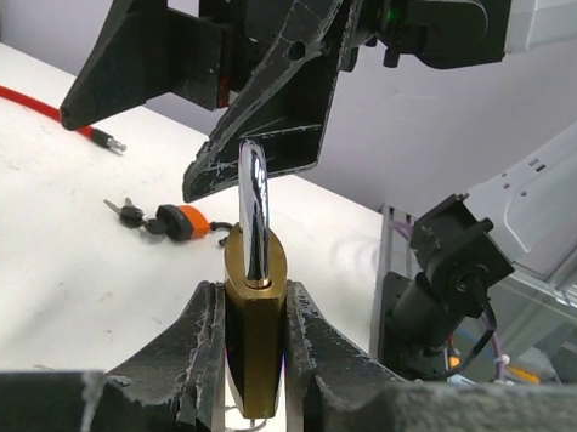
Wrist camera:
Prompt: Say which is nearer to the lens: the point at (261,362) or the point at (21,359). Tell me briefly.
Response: the point at (261,362)

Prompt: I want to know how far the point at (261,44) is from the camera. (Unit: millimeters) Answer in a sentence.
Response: It's roughly 255 millimeters from the lens.

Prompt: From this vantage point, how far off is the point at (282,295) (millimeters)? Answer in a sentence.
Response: The depth is 119 millimeters.

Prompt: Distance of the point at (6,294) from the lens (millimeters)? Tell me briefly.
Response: Depth: 353 millimeters.

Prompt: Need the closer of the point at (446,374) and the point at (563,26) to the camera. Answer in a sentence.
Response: The closer one is the point at (563,26).

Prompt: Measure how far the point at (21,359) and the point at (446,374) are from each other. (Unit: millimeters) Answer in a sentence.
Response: They're about 368 millimeters apart.

